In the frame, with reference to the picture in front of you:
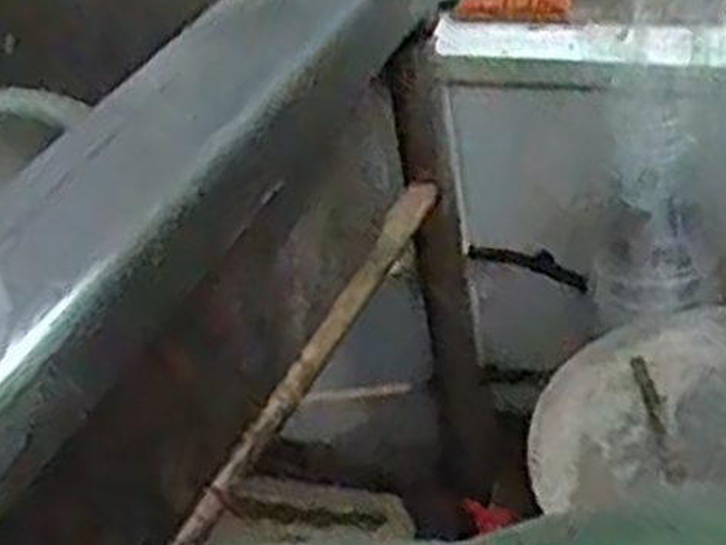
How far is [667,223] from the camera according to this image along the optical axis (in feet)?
2.830

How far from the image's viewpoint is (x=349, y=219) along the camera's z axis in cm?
80.4

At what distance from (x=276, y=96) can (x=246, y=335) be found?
0.174 metres

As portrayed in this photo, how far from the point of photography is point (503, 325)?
1.053m

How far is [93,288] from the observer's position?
0.427 metres

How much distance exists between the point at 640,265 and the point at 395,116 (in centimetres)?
21.5

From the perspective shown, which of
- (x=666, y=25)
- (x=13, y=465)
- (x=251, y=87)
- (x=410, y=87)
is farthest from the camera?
(x=410, y=87)

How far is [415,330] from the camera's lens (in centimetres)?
102.5

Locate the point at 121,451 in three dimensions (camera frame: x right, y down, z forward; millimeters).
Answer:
(-108, 80, 567)

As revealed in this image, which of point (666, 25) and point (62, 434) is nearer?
point (62, 434)

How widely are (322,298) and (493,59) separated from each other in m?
0.244

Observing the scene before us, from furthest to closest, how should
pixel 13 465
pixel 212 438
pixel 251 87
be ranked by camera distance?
pixel 212 438 > pixel 251 87 > pixel 13 465

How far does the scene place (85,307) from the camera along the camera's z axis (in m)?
0.421

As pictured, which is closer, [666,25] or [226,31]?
[226,31]

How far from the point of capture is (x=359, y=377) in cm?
102.2

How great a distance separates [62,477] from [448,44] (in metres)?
0.490

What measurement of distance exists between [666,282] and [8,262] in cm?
52.1

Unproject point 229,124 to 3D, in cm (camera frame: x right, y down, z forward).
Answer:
(-5.5, -6.2, 51.4)

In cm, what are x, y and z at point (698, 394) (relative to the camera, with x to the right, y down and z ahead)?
(18.6, 6.7, 66.9)

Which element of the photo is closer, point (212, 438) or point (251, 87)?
point (251, 87)

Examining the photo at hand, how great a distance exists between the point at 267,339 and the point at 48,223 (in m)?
0.216

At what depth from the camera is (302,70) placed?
1.833ft

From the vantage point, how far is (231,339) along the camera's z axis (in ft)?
2.129
